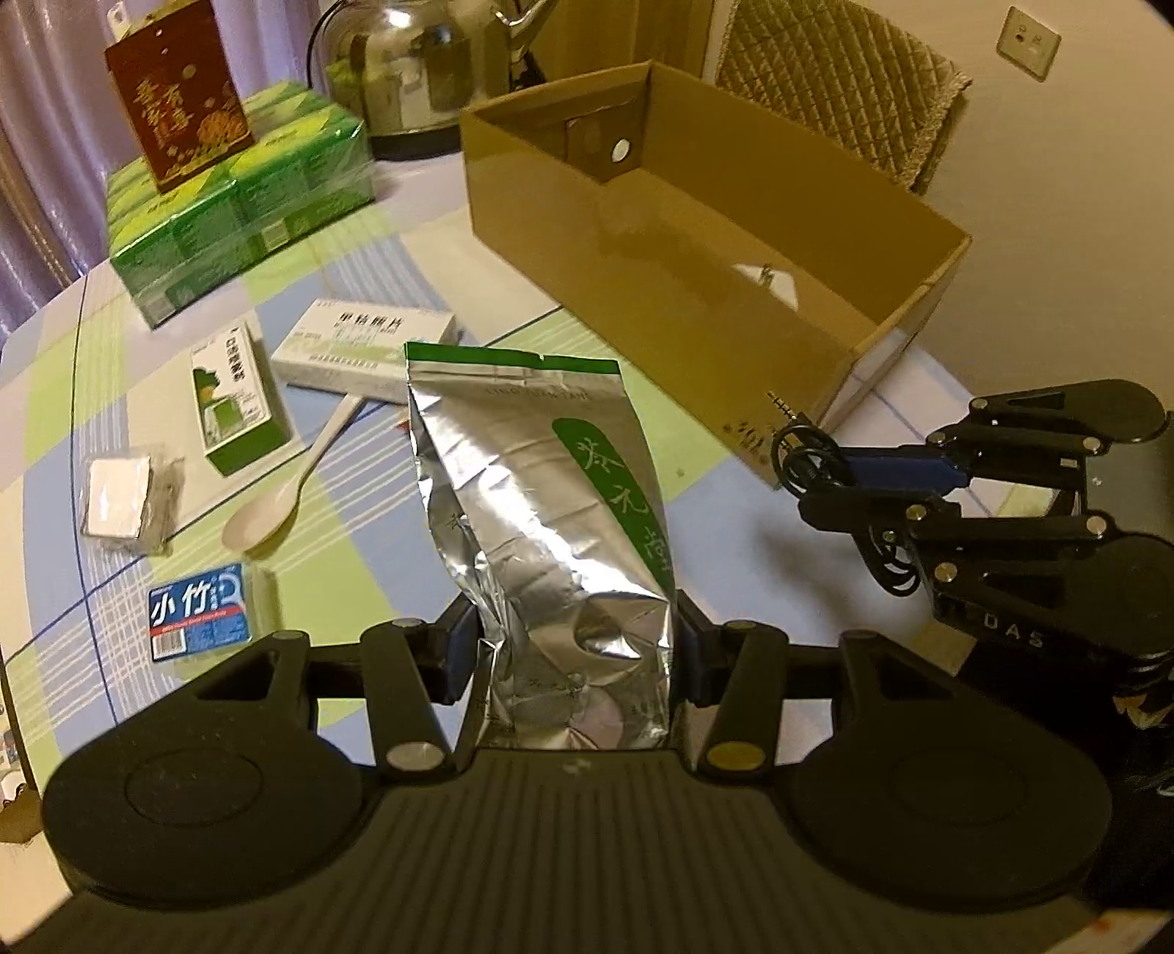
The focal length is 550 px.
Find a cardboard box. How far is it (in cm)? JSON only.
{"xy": [654, 233], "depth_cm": 27.7}
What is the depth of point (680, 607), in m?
0.12
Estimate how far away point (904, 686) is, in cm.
7.3
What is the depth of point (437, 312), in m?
0.37
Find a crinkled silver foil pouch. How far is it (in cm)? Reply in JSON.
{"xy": [536, 475], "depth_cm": 13.4}
